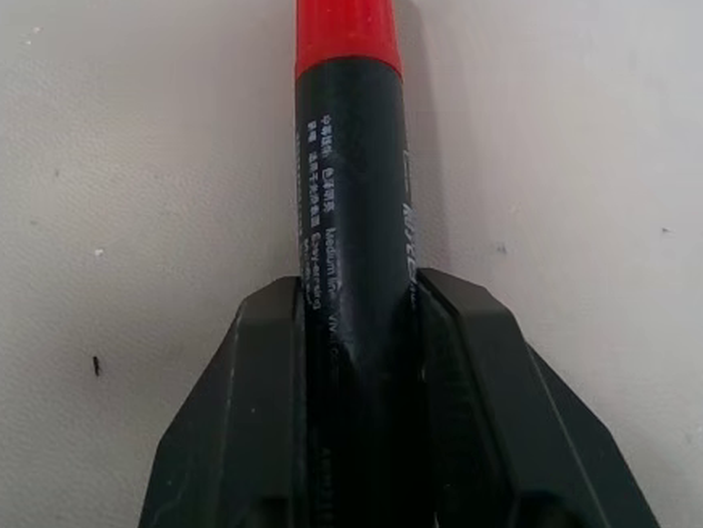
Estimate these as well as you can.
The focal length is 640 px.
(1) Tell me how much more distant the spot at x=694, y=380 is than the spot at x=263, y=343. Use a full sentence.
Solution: The camera's distance to the spot at x=694, y=380 is greater than its distance to the spot at x=263, y=343 by 2.9 cm.
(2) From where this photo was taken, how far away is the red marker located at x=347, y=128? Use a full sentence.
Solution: From the lens, the red marker located at x=347, y=128 is about 9.3 cm away.
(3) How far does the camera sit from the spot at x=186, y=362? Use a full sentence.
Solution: The picture puts the spot at x=186, y=362 at a depth of 9.5 cm.
